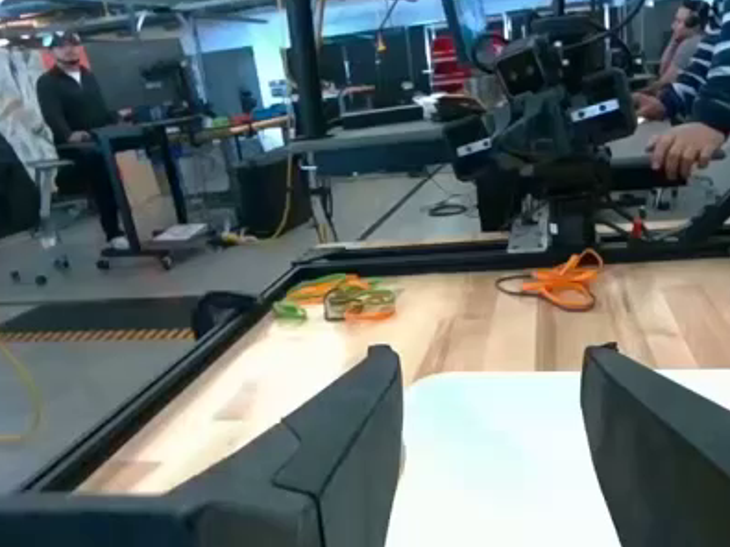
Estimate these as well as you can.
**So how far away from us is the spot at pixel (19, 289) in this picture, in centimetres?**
433.4

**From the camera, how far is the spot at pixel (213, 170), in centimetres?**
504.1

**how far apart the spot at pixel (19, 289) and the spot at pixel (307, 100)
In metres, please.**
3.879

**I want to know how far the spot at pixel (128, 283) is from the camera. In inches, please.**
159.2

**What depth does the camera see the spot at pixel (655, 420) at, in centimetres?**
7.3

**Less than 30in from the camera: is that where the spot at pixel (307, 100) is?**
Nope

